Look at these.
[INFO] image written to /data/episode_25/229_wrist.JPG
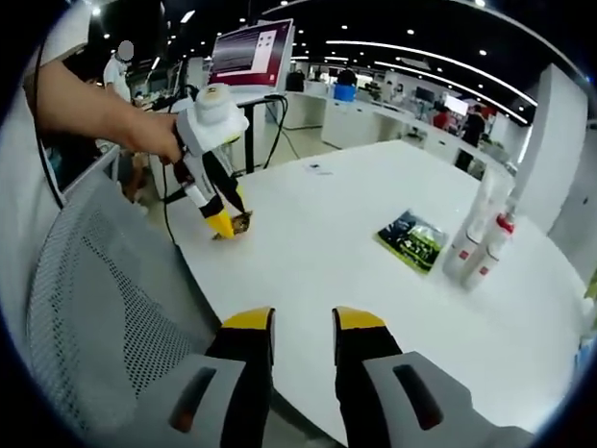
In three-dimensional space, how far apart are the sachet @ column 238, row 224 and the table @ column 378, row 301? 0.23m
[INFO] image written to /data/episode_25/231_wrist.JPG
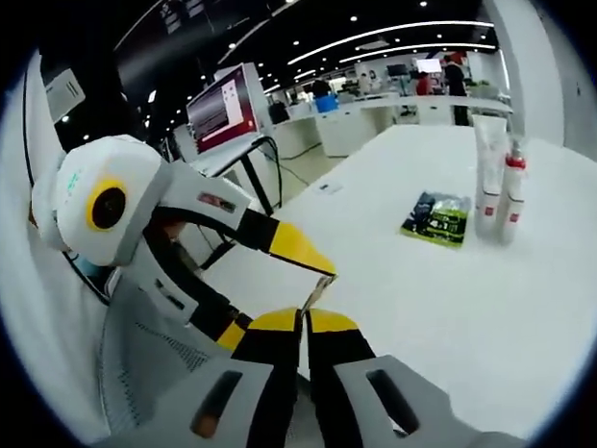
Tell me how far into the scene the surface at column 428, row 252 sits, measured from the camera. 0.26m
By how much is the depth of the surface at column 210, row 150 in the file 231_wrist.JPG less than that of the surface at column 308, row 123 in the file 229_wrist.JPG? 2.81m
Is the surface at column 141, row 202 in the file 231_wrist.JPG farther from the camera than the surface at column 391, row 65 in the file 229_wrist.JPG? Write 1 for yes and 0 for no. 0
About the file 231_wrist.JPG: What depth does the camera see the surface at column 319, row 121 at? 2.71m
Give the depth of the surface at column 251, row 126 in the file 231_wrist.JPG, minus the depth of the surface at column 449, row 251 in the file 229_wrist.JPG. 0.23m
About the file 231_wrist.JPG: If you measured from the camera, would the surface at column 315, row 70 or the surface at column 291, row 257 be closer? the surface at column 291, row 257
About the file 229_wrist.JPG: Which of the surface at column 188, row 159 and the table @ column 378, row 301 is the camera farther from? the table @ column 378, row 301
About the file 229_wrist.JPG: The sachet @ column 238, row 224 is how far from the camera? 0.30m
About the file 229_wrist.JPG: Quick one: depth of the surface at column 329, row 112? 2.62m
